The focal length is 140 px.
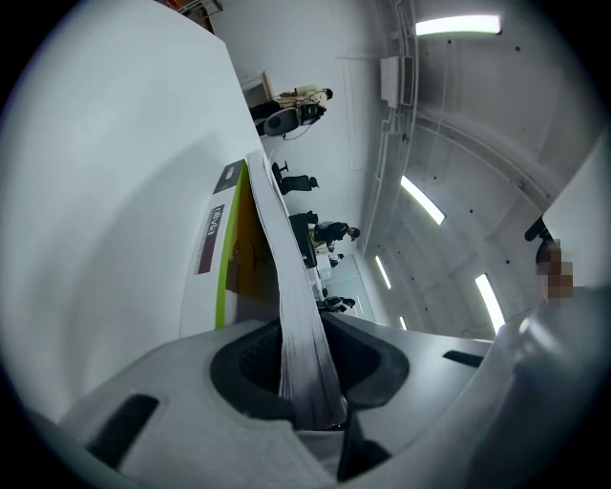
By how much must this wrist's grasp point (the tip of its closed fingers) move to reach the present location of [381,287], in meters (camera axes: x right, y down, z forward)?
(2.879, 1.658, 4.880)

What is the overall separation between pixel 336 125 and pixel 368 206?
8.412 ft

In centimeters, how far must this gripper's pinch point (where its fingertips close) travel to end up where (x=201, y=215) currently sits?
13.5

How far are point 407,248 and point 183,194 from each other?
16.900 feet

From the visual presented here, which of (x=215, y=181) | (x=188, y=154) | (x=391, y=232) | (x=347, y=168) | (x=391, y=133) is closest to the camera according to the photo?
(x=188, y=154)

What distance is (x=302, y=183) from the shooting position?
2.883 m

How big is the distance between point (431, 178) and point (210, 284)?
3880 mm

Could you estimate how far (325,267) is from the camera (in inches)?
98.29

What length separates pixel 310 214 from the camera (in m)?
3.984

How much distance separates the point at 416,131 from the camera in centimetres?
219.9

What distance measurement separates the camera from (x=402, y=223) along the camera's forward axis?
13.201 ft

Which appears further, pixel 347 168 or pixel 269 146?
pixel 347 168

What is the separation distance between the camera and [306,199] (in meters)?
4.088

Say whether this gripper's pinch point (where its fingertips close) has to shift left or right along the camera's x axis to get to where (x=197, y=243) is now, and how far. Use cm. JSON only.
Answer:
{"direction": "left", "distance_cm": 10.1}

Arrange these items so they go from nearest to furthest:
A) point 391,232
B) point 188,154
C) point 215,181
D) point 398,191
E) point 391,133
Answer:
point 188,154 < point 215,181 < point 391,133 < point 398,191 < point 391,232

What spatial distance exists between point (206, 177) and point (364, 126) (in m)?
3.850

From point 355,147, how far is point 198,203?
3929 mm

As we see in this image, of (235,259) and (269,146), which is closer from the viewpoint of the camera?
(235,259)

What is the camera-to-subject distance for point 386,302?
4.621 m

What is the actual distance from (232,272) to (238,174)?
113mm

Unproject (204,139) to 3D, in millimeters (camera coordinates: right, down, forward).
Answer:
(-120, -123, 130)

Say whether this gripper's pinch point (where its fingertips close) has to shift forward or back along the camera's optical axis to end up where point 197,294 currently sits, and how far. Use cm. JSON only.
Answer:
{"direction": "back", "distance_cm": 2.6}

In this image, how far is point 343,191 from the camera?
4.043 m

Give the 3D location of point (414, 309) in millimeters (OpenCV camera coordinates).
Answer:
(3543, 2203, 3764)

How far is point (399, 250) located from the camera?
448.5cm

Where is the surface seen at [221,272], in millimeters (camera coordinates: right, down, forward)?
(-60, 22, 94)

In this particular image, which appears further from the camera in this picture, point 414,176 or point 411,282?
point 411,282
